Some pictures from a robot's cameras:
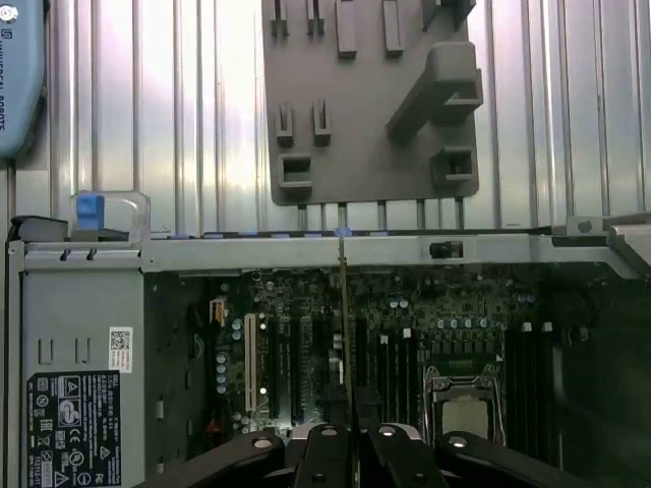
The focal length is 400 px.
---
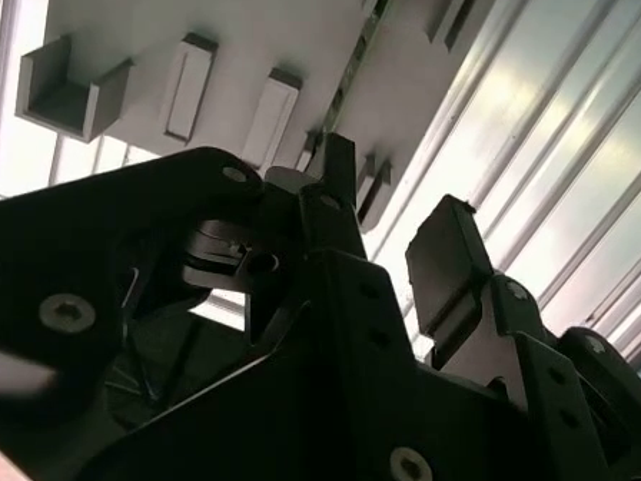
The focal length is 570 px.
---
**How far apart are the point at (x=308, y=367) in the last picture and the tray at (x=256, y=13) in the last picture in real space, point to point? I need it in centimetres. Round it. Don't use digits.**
Twenty-four centimetres

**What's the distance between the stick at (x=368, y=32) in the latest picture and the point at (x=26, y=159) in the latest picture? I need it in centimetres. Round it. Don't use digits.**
Twenty-two centimetres

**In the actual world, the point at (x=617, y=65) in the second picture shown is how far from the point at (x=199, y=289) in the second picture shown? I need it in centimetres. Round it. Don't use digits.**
Twenty-seven centimetres

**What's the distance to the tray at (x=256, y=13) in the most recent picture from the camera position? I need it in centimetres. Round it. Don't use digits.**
Twenty-eight centimetres

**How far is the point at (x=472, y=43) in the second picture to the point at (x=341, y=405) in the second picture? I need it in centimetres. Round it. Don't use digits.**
Twenty-five centimetres

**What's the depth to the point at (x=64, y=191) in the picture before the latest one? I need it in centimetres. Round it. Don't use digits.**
Thirty-eight centimetres

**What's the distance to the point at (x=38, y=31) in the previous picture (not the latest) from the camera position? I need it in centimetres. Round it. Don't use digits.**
Thirty-six centimetres

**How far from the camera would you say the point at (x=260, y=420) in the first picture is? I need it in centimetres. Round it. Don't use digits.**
Thirty-seven centimetres

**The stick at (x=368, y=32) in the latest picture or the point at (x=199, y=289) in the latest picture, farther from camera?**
The stick at (x=368, y=32) in the latest picture

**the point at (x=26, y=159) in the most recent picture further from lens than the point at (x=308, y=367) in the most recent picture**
Yes

